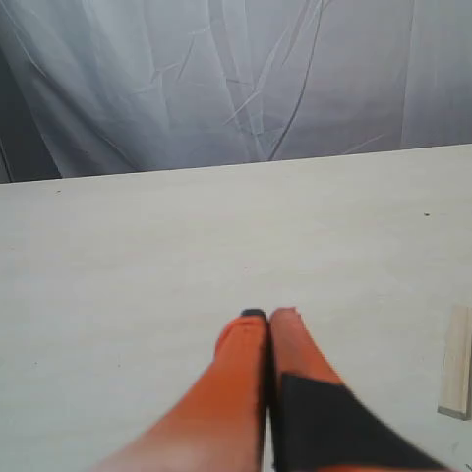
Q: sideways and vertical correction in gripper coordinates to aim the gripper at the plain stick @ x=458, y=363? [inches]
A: right 5.6 inches, then down 6.3 inches
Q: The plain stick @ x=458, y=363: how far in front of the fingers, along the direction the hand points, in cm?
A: 20.0 centimetres
